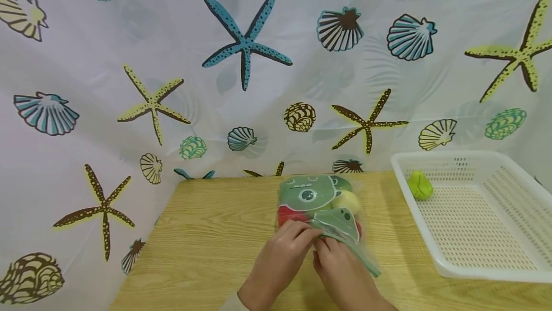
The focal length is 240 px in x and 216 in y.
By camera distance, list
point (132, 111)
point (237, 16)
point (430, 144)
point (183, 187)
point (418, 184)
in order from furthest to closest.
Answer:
point (183, 187)
point (430, 144)
point (418, 184)
point (132, 111)
point (237, 16)

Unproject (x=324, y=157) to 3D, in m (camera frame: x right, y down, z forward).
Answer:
(0.144, 0.006, 0.731)

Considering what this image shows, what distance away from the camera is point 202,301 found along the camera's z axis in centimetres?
50.1

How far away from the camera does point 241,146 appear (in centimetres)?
69.0

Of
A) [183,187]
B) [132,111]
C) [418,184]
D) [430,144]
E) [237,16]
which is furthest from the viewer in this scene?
[183,187]

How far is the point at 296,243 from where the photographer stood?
0.367 meters

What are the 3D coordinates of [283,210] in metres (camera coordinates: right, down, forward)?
(0.018, 0.148, 0.603)

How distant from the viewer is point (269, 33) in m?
0.489

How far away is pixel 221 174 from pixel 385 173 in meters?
0.516

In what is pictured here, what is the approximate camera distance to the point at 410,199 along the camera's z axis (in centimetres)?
53.2

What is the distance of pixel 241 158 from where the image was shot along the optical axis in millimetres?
757

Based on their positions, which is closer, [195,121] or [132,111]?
[132,111]

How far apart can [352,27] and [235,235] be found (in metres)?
0.581

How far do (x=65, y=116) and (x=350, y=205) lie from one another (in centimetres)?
62.9

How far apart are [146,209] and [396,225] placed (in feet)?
2.108

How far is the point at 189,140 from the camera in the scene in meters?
0.703

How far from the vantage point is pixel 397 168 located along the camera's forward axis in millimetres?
606

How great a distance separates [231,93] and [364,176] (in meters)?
0.467

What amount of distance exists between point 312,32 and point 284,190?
16.36 inches

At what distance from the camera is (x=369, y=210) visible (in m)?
0.638

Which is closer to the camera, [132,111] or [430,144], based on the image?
[132,111]

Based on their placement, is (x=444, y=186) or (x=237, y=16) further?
(x=444, y=186)

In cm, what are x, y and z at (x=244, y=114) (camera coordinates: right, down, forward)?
(-8.4, -11.9, 63.8)
